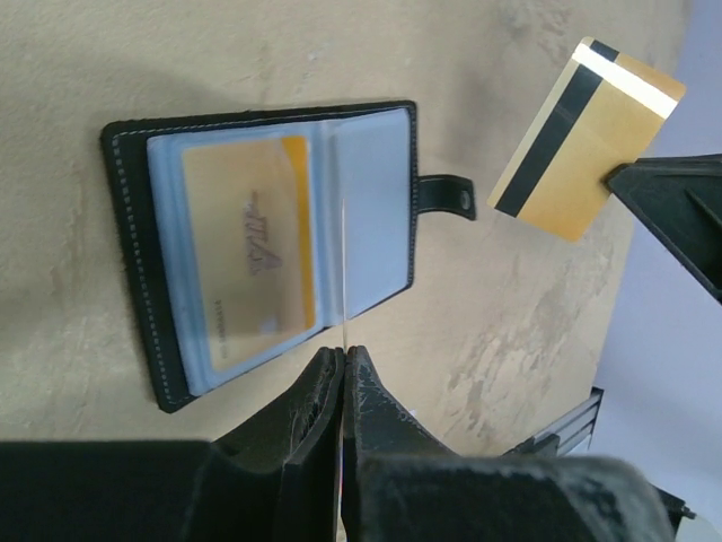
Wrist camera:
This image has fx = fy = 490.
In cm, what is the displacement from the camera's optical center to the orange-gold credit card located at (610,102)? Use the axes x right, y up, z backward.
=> 10.7, 7.7, -21.3
